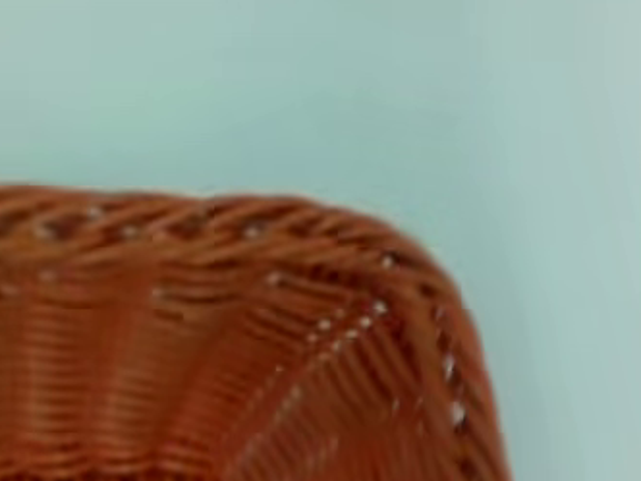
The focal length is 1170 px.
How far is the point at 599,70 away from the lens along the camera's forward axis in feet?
1.416

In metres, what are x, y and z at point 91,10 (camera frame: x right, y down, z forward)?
(-0.076, -0.076, 0.386)

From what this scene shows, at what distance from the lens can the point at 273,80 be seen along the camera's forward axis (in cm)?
39.2

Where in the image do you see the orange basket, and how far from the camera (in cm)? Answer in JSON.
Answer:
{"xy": [41, 470], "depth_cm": 31.7}

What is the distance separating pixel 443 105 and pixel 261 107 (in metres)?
0.064

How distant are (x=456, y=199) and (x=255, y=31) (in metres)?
0.088

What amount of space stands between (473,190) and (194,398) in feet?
0.432

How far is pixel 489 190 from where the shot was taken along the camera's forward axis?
397 mm

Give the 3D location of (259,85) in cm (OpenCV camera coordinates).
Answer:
(-2.0, -5.1, 39.0)

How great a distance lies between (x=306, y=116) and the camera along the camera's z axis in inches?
15.34

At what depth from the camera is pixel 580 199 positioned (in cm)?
40.5

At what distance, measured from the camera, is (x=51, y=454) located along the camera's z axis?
12.45 inches

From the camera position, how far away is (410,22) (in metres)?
0.418

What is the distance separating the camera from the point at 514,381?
369mm

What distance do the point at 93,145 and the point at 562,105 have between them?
166 millimetres
